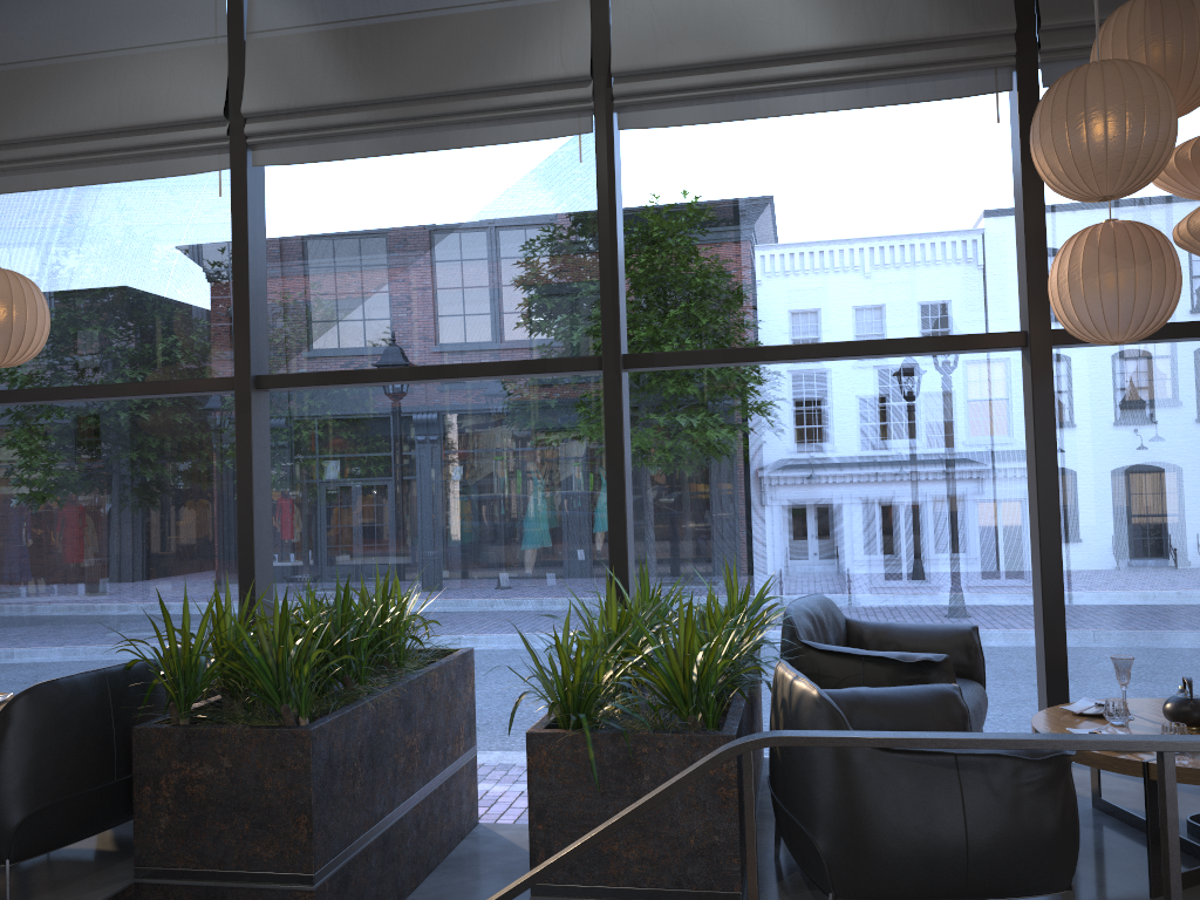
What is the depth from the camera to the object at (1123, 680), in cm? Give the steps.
Edges: (1112, 655), (1125, 698)
Real size parallel to the image plane ~ 16.8 cm
Size in pixels = sqrt((1125 - 1112)**2 + (698 - 655)**2) = 45 px
Focal length ~ 1040 px
Depth = focal length * real size / size in pixels = 1040 * 16.8 / 45 = 388.3 cm
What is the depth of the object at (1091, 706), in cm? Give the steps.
Edges: (1061, 708), (1128, 708)
Real size parallel to the image plane ~ 25.7 cm
Size in pixels = 1128 - 1061 = 67 px
Depth = focal length * real size / size in pixels = 1040 * 25.7 / 67 = 398.9 cm
